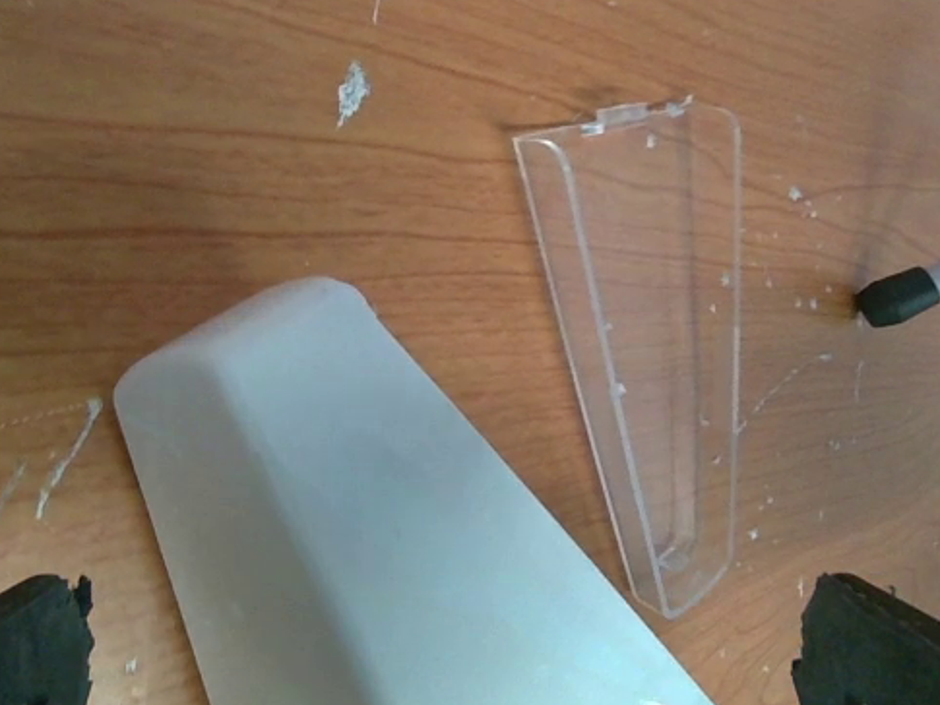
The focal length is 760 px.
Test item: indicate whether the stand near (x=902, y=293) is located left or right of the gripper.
right
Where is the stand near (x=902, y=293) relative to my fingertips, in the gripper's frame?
right: 7.2 inches, down: 1.4 inches, forward: 8.3 inches
